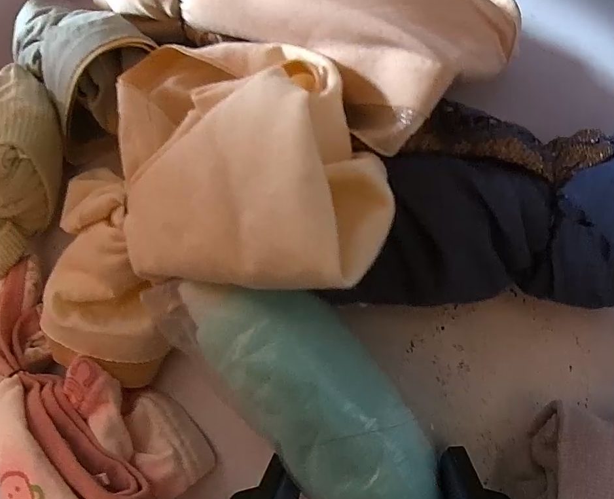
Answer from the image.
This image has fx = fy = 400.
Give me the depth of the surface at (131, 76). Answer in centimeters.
About 16.5 centimeters
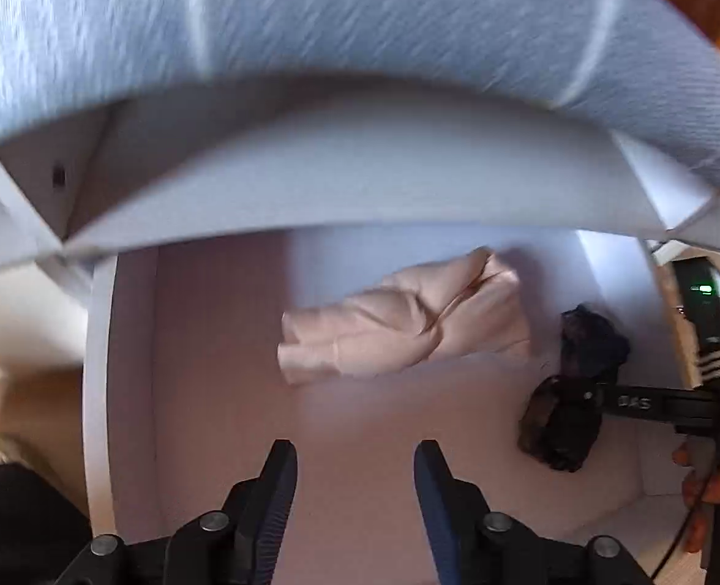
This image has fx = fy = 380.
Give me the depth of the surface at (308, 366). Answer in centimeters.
About 25.0 centimeters
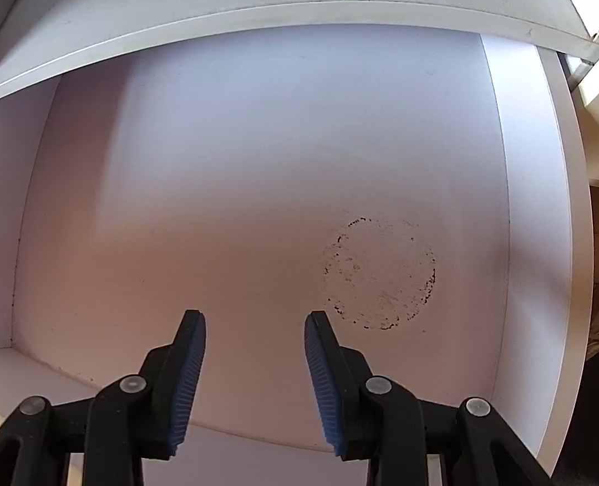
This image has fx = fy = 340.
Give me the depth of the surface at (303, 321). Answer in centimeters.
About 21.2 centimeters
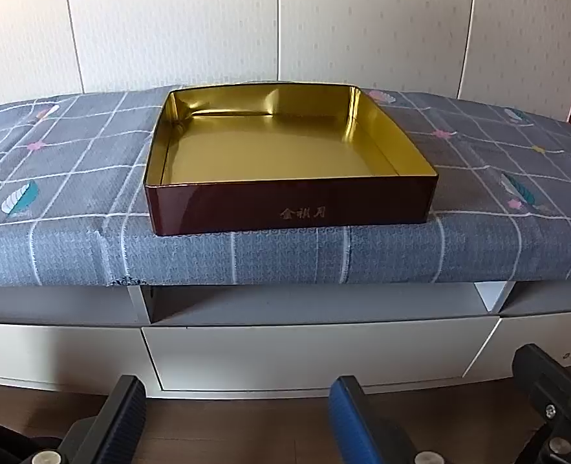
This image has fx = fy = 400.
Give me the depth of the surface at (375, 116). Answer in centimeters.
About 52.0 centimeters
